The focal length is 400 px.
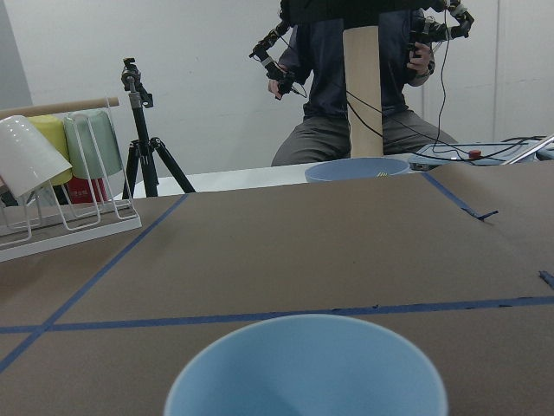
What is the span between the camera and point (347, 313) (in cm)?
29.9

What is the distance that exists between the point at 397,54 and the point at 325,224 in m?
1.193

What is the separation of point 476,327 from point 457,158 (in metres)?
0.859

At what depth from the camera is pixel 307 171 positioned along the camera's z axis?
799 millimetres

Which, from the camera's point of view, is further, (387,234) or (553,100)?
(553,100)

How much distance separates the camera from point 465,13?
3.852 feet

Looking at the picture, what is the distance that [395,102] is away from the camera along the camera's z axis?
5.049 ft

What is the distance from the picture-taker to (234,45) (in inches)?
92.22

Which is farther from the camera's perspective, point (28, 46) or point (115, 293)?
point (28, 46)

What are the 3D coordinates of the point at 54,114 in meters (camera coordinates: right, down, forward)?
(-0.294, -0.126, 0.529)

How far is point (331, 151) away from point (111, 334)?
128.7cm

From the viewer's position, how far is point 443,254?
37.1 cm

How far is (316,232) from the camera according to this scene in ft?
1.510

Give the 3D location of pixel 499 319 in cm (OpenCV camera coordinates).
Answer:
(14.9, 7.3, 27.0)

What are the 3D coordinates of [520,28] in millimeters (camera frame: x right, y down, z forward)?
(1367, -1024, 2250)

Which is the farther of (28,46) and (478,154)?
(28,46)

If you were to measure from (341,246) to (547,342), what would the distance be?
203 millimetres

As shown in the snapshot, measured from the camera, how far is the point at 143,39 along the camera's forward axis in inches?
92.66

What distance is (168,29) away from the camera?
2331 millimetres

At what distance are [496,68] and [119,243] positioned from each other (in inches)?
98.07

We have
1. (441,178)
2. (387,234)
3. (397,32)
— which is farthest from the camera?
(397,32)

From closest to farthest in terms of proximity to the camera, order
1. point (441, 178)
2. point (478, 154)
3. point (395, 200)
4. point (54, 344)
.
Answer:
point (54, 344) < point (395, 200) < point (441, 178) < point (478, 154)

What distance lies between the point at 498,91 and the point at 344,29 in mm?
1652
